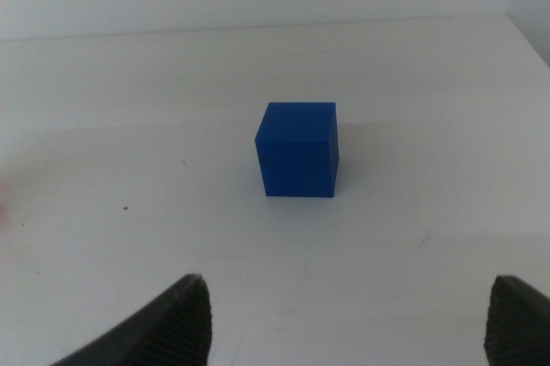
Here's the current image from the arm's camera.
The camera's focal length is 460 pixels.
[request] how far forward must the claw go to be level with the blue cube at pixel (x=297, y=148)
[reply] ~7.8 inches
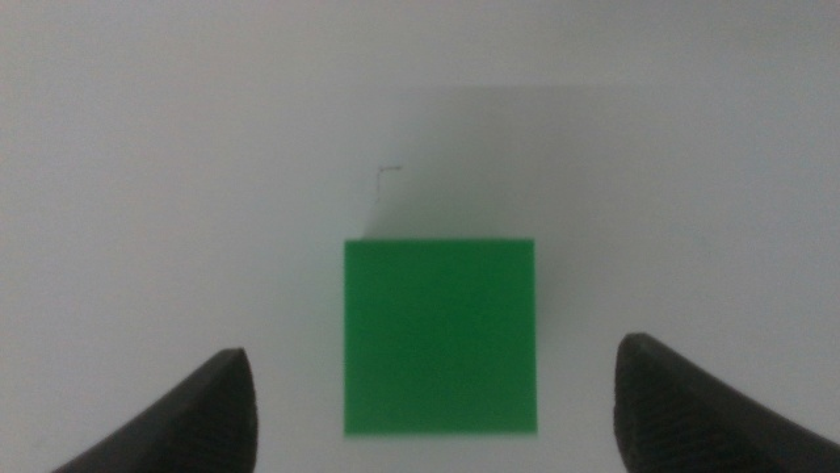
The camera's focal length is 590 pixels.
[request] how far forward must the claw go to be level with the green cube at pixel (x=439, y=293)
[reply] ~1.2 inches
